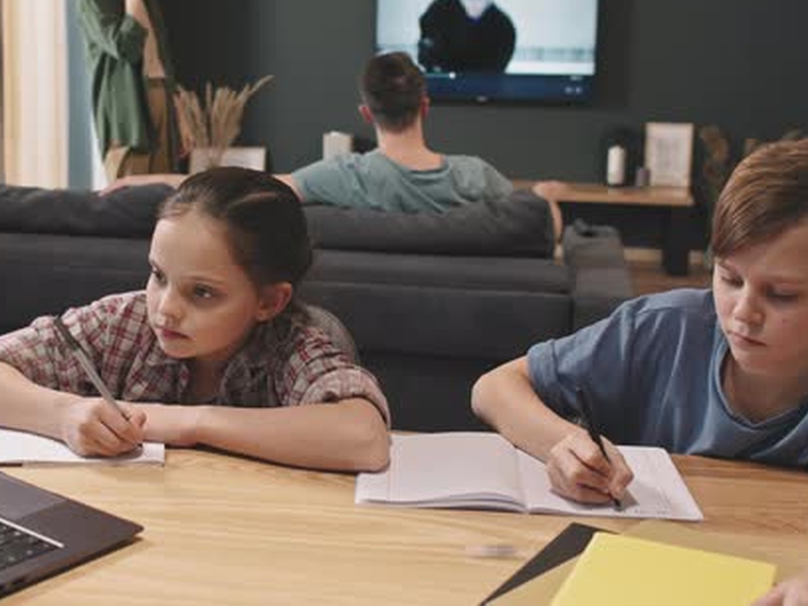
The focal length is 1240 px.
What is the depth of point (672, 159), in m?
6.332
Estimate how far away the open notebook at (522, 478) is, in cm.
131.9
